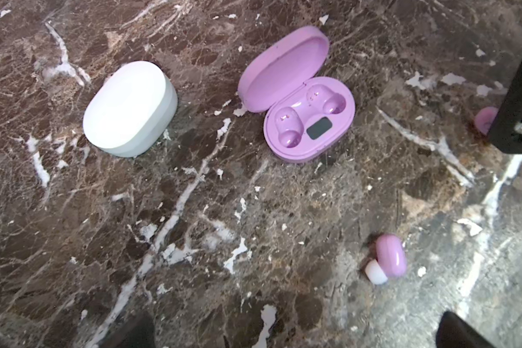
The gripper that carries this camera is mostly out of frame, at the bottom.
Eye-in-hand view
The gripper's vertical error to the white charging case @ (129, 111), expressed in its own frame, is 1.3 inches up.
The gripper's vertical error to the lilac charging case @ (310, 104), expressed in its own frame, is 1.5 inches up.
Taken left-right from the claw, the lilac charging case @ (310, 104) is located 0.5 inches right.
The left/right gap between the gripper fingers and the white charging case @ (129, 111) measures 3.8 inches left.
